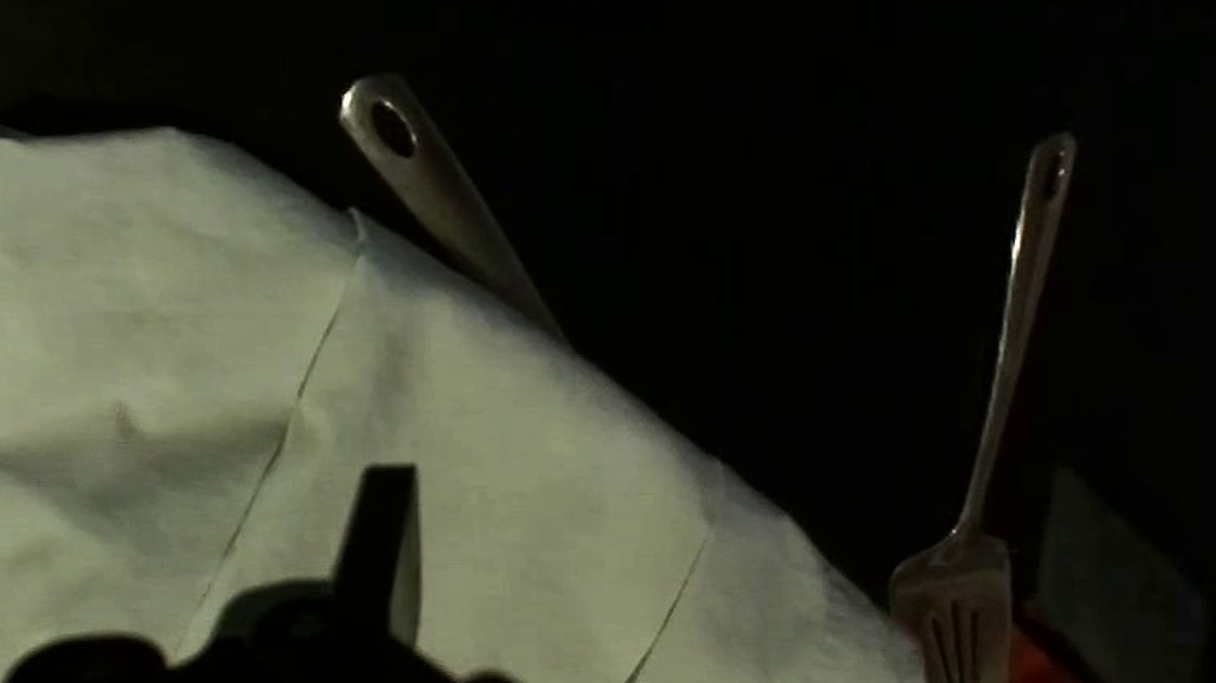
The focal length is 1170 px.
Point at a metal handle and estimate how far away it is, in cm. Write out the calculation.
Position in the image: (450, 197)
Opposite edges: (356, 80), (525, 316)
Apparent size = √((525 − 356)² + (316 − 80)²) = 290 px
Physical size ≈ 8.5 cm
Depth = focal length × physical size ÷ apparent size = 1170 × 8.5 ÷ 290 = 34.3 cm
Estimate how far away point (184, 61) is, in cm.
28.6
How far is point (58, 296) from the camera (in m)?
0.29
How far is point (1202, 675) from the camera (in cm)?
12.4
